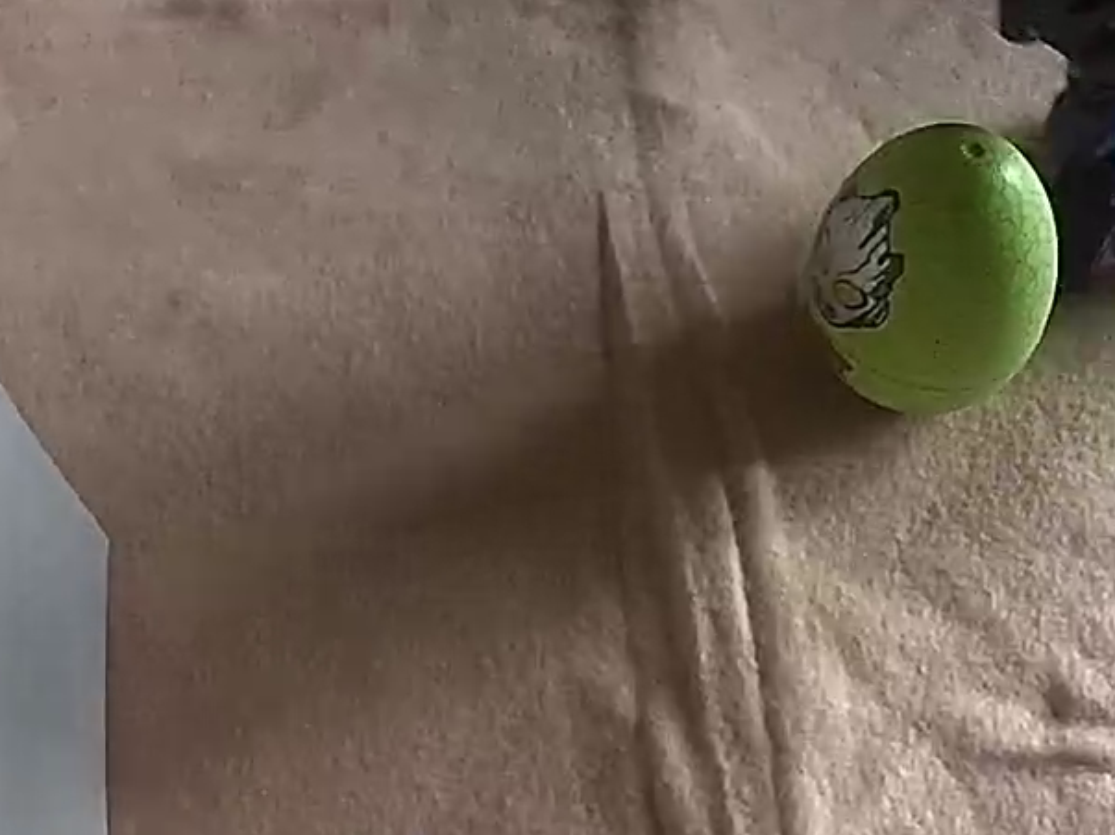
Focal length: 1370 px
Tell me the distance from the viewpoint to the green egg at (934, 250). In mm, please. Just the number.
243

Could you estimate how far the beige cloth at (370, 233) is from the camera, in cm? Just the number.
29.9

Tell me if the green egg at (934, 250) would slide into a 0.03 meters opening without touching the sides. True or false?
False

